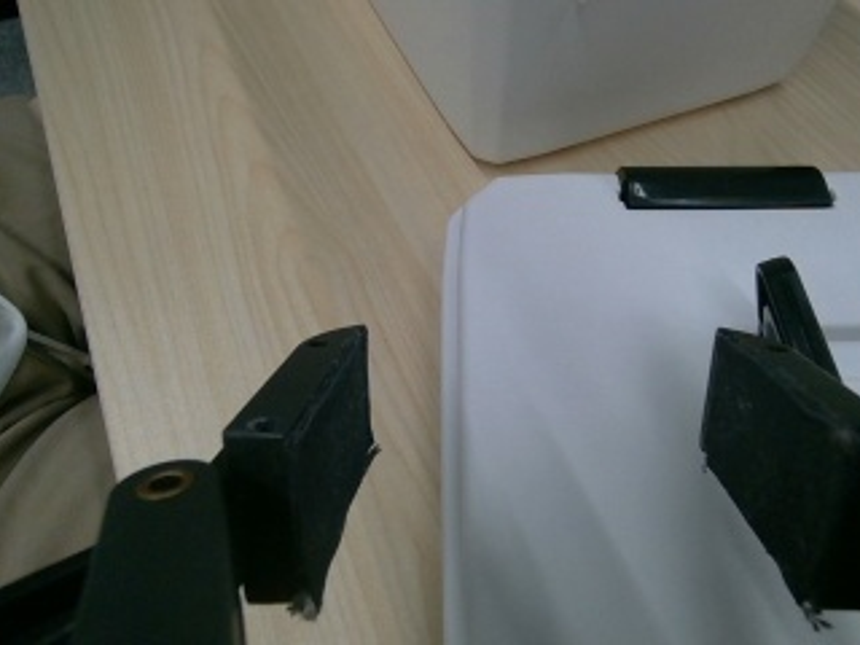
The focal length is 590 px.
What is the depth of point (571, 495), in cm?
13.5
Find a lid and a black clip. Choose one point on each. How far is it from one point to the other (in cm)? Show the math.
Lid: pixel (608, 404), depth ≈ 14.6 cm
Black clip: pixel (724, 186), depth ≈ 18.1 cm
Difference in the image plane ≈ 7.7 cm
Depth difference = 18.1 − 14.6 = 3.5 cm
Distance = √(difference in the image plane² + depth difference²) = √(7.7² + 3.5²) = 8.5 cm
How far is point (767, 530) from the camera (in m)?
0.082
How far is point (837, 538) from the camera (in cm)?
6.9
